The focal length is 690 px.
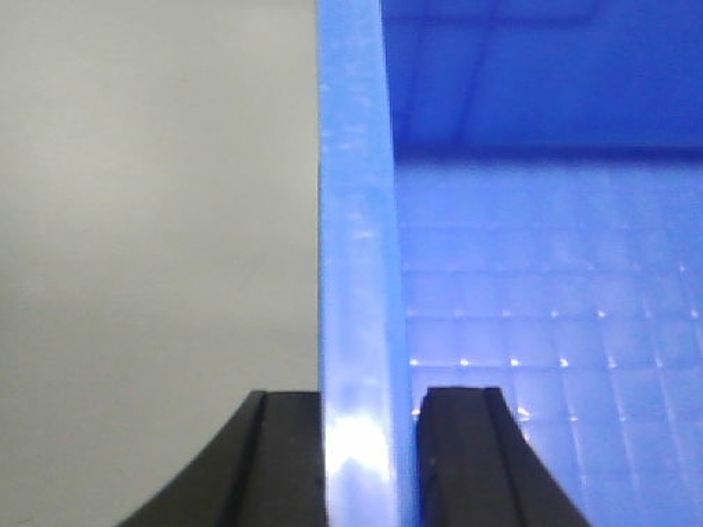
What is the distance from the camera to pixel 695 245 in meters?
0.31

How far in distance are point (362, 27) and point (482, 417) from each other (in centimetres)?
9.4

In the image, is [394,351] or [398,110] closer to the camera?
[394,351]

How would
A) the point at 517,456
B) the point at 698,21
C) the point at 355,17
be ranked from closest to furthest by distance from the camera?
1. the point at 517,456
2. the point at 355,17
3. the point at 698,21

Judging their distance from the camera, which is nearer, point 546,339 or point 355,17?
point 355,17

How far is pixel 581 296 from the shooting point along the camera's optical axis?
0.990ft

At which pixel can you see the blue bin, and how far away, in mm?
[352,142], 130 mm

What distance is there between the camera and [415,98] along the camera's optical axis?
31.1cm

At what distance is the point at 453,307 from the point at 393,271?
0.618 ft

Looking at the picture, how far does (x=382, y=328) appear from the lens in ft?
0.36

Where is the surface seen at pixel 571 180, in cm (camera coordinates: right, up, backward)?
(10.6, 4.0, -33.0)

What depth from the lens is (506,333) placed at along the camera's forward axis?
0.29m

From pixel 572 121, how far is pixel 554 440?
0.15 meters

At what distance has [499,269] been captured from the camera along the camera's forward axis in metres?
0.31

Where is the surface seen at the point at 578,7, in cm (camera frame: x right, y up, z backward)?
(9.0, 10.2, -27.0)

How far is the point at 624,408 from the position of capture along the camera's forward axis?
0.28 m

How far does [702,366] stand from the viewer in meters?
0.29

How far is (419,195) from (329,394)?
0.24 meters
